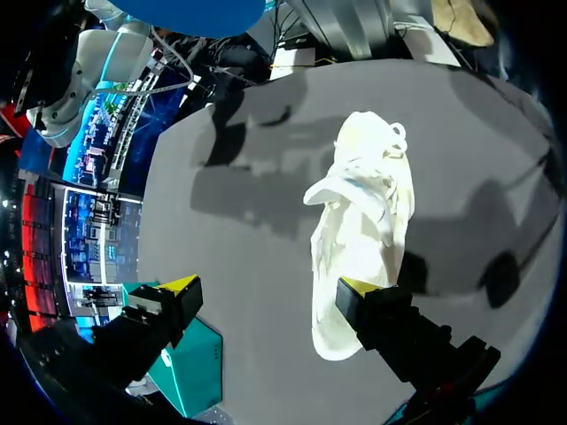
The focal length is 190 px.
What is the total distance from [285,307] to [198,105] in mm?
2506

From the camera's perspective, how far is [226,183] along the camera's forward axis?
1.265 ft

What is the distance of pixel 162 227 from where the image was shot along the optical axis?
534mm

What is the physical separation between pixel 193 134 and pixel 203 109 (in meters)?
0.09

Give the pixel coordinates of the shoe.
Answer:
[362,220]

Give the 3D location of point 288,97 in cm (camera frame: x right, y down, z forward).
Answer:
(2.2, -23.3, 33.1)

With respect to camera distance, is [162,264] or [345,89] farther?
[162,264]

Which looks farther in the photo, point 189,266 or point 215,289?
point 189,266

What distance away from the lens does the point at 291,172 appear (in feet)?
1.00

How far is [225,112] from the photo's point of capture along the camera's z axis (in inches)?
17.13

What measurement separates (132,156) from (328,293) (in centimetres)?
256.6

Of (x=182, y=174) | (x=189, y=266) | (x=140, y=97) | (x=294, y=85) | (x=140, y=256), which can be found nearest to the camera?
(x=294, y=85)

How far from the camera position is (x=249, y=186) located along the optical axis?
349 mm

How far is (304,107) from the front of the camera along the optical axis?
1.012ft

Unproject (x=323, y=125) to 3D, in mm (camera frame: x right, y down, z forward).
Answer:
(77, -146, 284)

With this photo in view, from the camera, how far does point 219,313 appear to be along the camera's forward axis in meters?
0.35

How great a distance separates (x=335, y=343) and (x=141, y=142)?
262.8 cm

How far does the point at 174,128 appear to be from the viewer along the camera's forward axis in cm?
62.1
